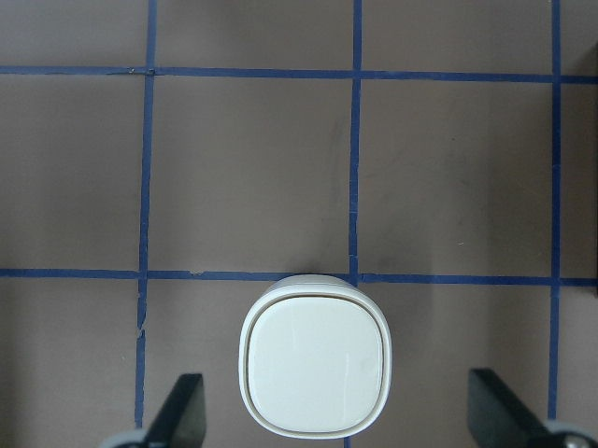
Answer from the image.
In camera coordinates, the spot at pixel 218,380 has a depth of 0.501 meters.
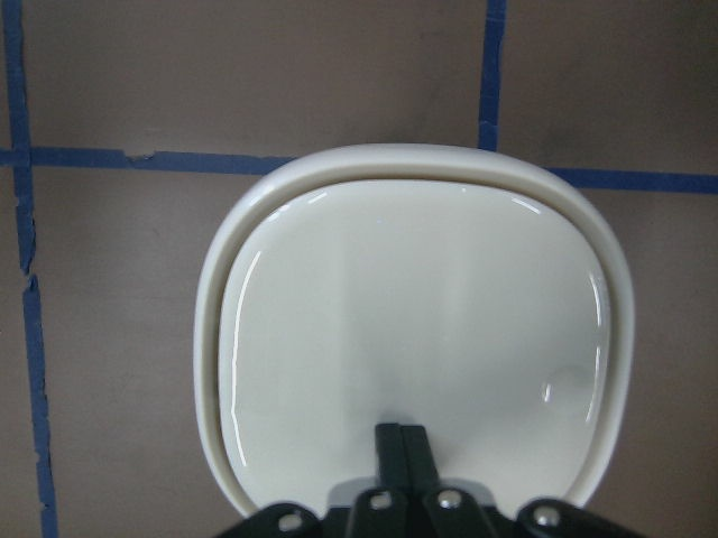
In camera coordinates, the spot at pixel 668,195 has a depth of 0.275 meters.
